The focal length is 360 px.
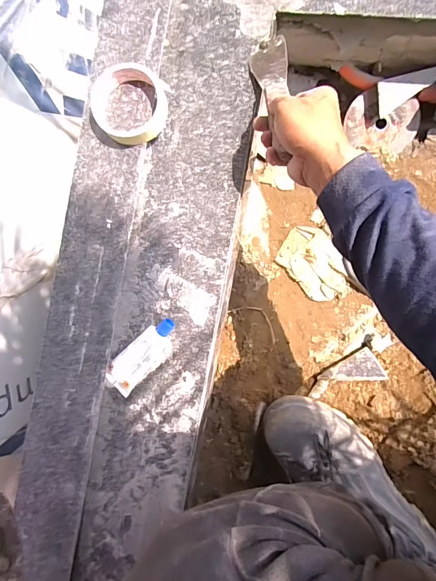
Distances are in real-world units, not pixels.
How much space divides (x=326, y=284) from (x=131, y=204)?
0.32 m

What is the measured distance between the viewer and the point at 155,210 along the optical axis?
45.1 cm

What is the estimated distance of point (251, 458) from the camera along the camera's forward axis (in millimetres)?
572

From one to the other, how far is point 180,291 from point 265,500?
25.8 centimetres

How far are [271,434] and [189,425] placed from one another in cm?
15.7

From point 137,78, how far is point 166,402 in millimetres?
398

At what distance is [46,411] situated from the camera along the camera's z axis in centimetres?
44.2

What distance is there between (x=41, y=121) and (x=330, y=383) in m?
0.66

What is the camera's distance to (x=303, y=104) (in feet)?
1.10

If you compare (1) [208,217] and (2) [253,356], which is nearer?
(1) [208,217]

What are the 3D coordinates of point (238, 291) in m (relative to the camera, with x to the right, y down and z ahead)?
(0.033, 0.001, 0.579)

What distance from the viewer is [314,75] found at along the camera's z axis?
1.863ft

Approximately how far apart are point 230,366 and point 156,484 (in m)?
0.20

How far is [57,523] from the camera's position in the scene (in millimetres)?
441

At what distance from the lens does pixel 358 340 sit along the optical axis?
0.57m

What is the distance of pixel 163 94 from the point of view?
424 millimetres

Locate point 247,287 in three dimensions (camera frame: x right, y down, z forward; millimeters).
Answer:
(48, -5, 581)

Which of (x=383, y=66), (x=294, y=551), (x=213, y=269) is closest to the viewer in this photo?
(x=294, y=551)

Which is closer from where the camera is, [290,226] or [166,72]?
[166,72]

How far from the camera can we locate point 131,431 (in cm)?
44.9

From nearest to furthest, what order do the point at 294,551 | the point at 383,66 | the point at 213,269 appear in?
the point at 294,551 < the point at 213,269 < the point at 383,66

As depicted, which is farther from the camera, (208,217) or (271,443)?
(271,443)

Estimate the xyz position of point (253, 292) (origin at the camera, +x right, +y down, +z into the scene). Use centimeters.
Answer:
(5.8, 0.3, 58.2)
